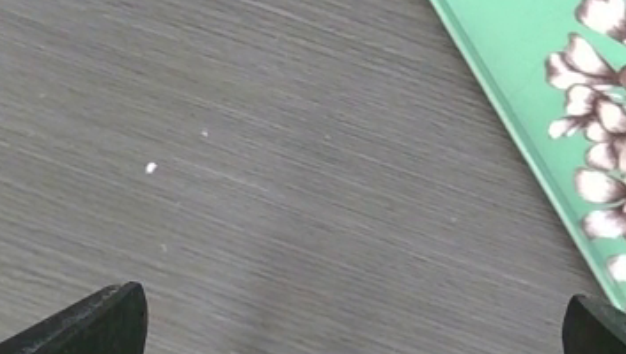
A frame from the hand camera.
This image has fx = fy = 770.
Looking through the camera, point (x=508, y=248) is about 34.8 cm away.
Looking through the camera, point (x=80, y=55) is about 36.9 cm away.
Looking through the camera, point (x=203, y=149) is about 35.9 cm away.
Looking through the camera, point (x=476, y=156) is about 35.7 cm away.
Looking through the camera, point (x=293, y=236) is about 35.1 cm away.
Looking through the camera, point (x=383, y=206) is about 35.3 cm away.
From point (x=80, y=55) to point (x=508, y=248) it is 21.8 cm.
The camera is separated from point (x=259, y=149) by 35.9 cm.
